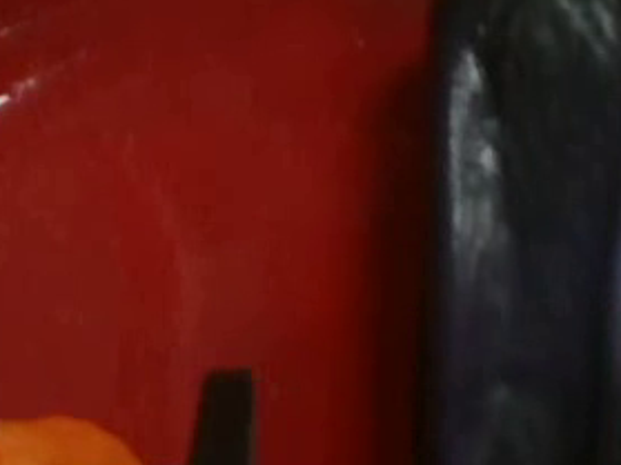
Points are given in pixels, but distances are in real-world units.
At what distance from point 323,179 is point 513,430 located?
0.073 m

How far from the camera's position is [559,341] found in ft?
0.699

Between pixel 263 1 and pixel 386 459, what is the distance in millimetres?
95

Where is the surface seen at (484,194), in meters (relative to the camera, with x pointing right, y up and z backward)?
(0.029, 0.006, -0.221)

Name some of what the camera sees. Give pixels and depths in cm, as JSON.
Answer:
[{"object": "dark eggplant", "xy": [537, 281], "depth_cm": 21.6}]

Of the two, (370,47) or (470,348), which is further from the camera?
(370,47)

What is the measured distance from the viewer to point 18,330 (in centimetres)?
25.8

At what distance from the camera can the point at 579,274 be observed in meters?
0.216

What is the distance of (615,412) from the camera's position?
0.212 m

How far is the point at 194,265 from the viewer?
26.0 centimetres

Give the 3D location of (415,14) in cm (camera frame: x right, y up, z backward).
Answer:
(2.1, 4.4, -26.9)

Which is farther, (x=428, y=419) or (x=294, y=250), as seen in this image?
(x=294, y=250)

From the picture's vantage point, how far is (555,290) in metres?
0.215

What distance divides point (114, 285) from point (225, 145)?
0.035 meters

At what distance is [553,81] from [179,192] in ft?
0.261

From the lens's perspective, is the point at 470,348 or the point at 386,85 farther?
the point at 386,85

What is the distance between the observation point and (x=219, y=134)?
0.268 m

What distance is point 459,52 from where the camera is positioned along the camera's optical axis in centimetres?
22.9
